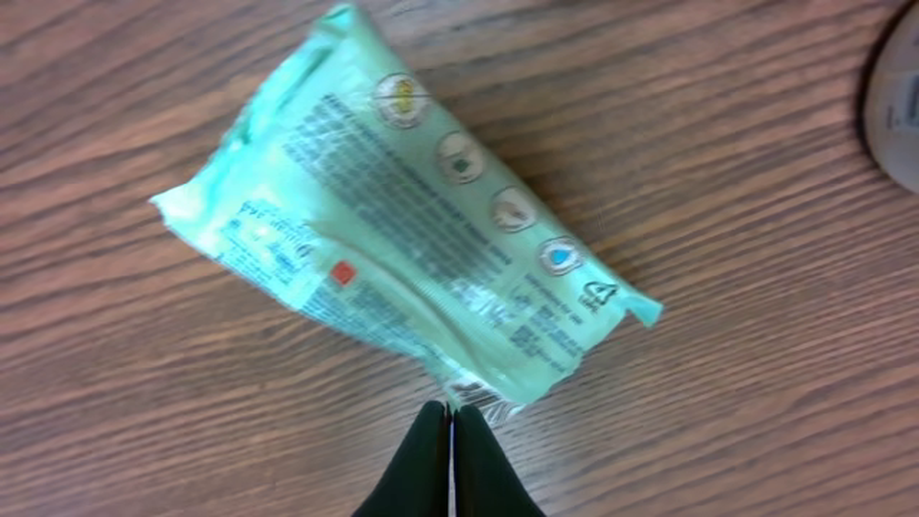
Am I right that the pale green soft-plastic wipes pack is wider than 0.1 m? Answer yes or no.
No
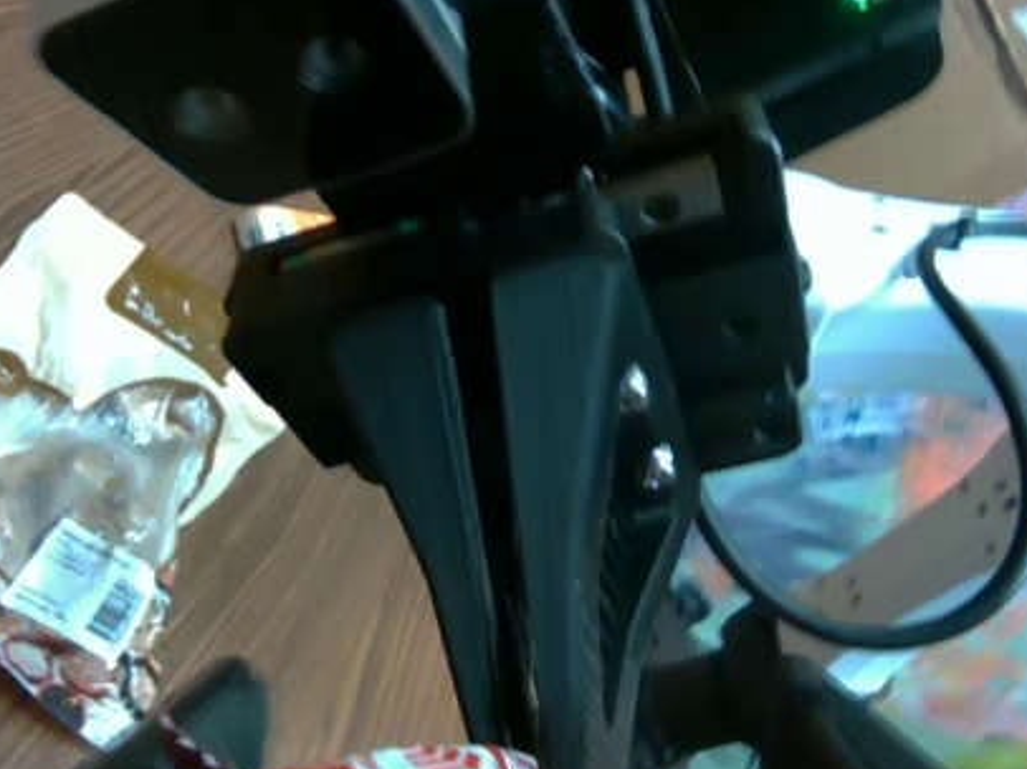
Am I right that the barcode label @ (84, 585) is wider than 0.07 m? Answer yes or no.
No
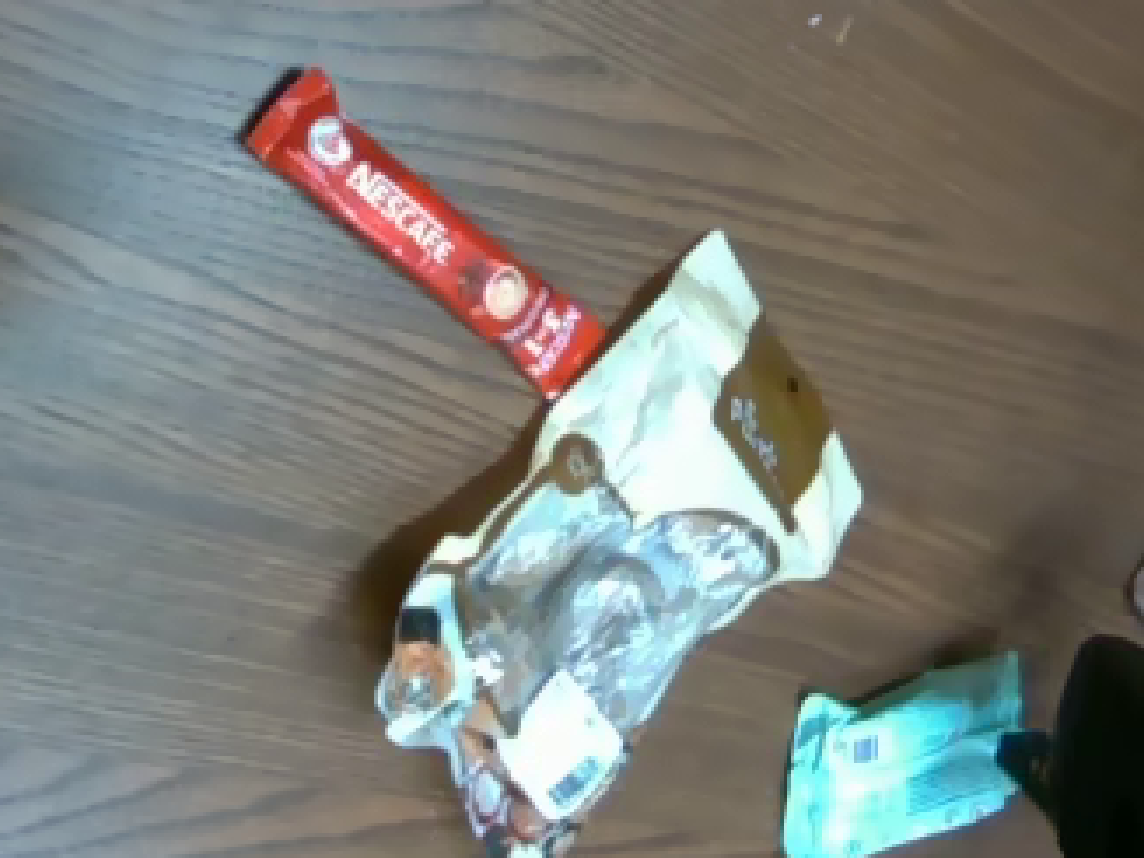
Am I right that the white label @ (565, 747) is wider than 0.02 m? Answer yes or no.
Yes
